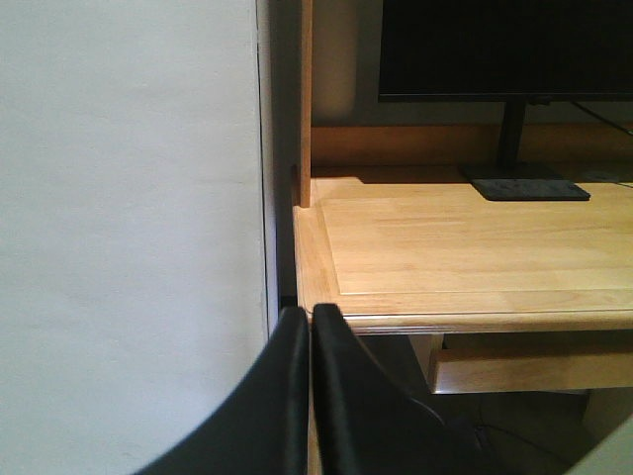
Tell me the distance from the viewpoint to the pale wall at pixel (129,247).

roughly 78.7cm

How far would I have to move to get from the spot at pixel (498,289) to the pale wall at pixel (129,247) in a straight line?

roughly 55.3cm

Depth reading at the spot at pixel (480,57)?

roughly 77.6cm

Report the depth value at the spot at pixel (178,235).

roughly 78.2cm

Let me check the distance from the spot at pixel (334,43) to the spot at pixel (480,57).

roughly 28.6cm

Given 39cm, is the spot at pixel (498,289) nearer the camera than that?

no

